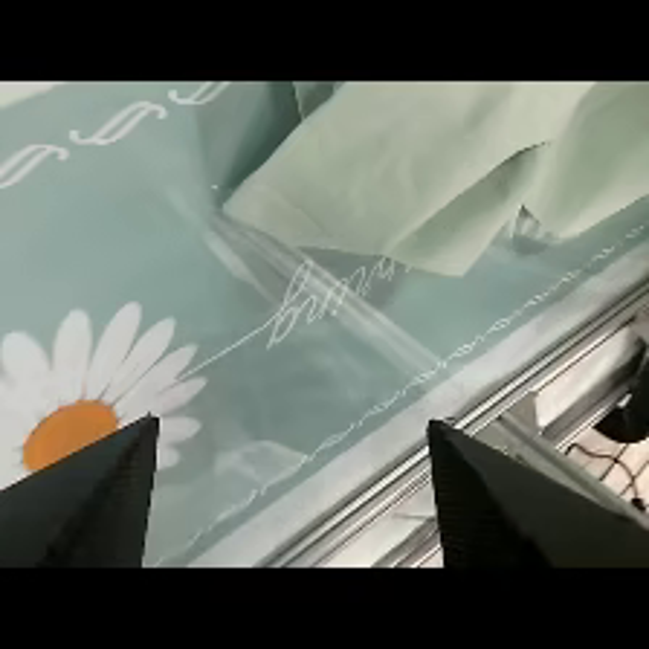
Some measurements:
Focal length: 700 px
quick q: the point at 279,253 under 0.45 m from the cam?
Yes.
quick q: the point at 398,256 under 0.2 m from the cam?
No.
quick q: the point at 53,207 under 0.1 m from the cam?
No.
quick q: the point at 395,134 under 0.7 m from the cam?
Yes.
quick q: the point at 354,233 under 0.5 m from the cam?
Yes.
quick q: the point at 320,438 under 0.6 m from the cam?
Yes.
